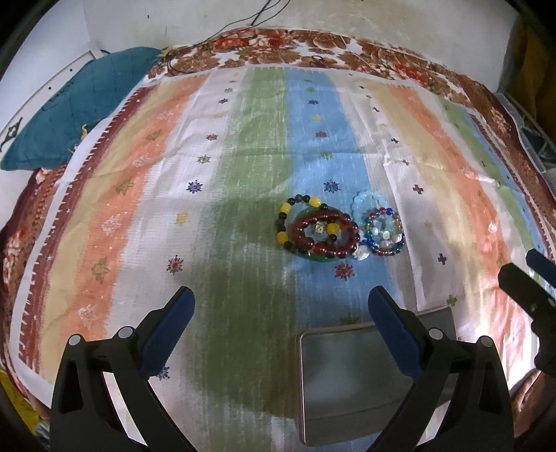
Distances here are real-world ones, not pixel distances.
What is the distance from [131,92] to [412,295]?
0.862 m

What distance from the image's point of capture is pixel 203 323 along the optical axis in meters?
0.185

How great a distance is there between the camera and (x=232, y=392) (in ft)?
0.502

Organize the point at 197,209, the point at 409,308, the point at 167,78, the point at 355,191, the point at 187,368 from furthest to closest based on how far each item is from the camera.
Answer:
the point at 167,78 → the point at 355,191 → the point at 197,209 → the point at 409,308 → the point at 187,368

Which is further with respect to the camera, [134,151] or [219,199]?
[134,151]

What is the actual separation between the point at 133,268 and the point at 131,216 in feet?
0.267

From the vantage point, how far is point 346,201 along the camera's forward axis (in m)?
0.269

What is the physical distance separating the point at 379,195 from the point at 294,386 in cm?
25.4

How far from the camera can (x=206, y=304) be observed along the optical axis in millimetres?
196

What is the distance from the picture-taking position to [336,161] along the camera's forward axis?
0.987 feet

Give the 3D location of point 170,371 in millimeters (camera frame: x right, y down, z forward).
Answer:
(-111, 140, 156)

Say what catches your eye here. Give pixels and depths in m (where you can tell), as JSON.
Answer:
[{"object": "teal pillow", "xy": [80, 104]}, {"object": "dark red bead bracelet", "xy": [327, 235]}, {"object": "open metal tin", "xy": [351, 379], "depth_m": 0.163}, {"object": "mixed coloured bead bracelet", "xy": [382, 233]}, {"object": "striped cloth", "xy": [243, 181], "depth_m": 0.282}]

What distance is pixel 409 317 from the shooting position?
0.076 meters

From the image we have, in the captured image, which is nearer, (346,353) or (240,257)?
(346,353)

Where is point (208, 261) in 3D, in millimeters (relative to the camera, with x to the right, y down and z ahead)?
(-79, 35, 219)

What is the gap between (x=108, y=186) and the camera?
0.899 feet

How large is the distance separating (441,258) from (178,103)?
0.587 m

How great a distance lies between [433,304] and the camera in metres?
0.197
